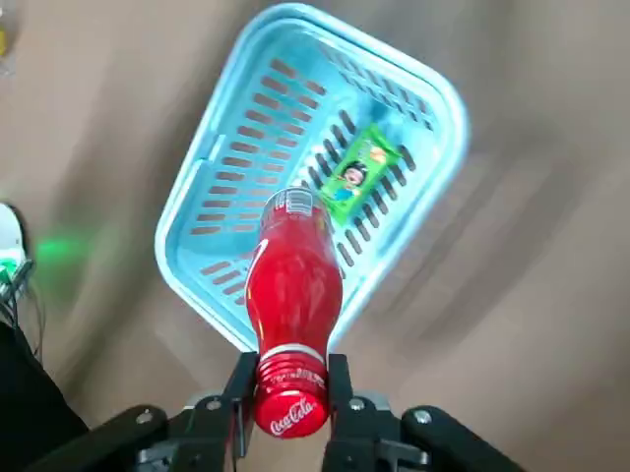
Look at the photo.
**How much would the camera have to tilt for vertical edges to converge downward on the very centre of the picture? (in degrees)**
25 degrees

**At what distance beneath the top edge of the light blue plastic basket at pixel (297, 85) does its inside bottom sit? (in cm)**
17.9 cm

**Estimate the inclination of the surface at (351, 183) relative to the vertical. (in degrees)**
88 degrees

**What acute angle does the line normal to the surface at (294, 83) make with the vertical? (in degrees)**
85 degrees

